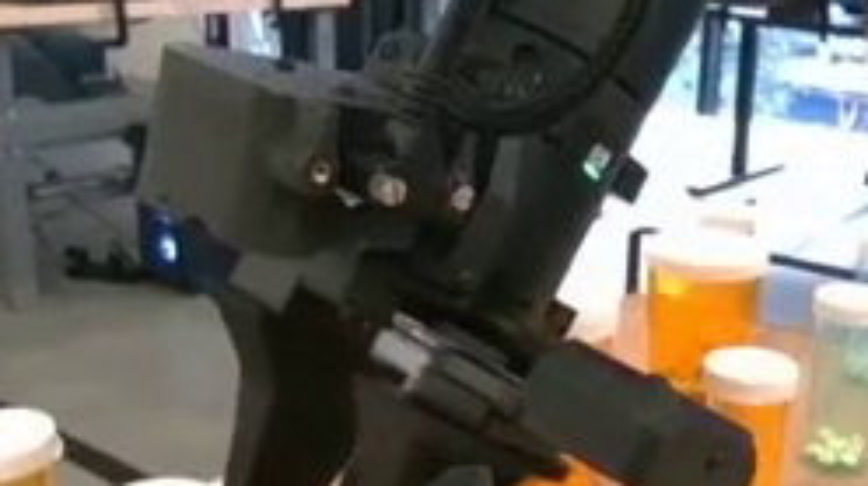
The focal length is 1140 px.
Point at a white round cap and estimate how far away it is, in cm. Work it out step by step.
Position in the image: (747, 372)
Edges: (705, 375), (799, 375)
Apparent size = 799 - 705 = 94 px
True size ≈ 2.7 cm
Distance = focal length × true size / apparent size = 1140 × 2.7 / 94 = 32.7 cm
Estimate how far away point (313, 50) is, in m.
3.843
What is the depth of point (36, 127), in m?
3.096
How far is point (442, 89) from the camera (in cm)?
24.5
